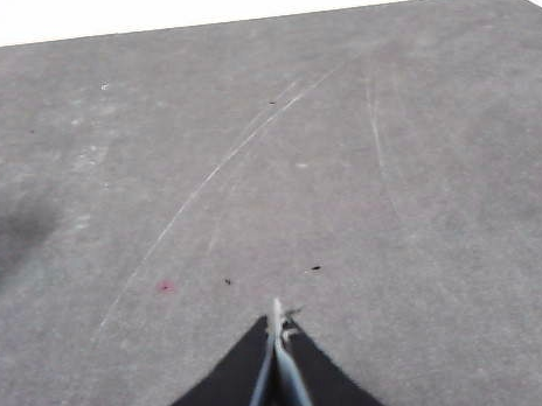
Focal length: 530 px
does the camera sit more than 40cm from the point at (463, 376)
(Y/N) N
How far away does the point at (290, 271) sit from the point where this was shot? 30.8cm
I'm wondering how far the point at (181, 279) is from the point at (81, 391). 8.4cm
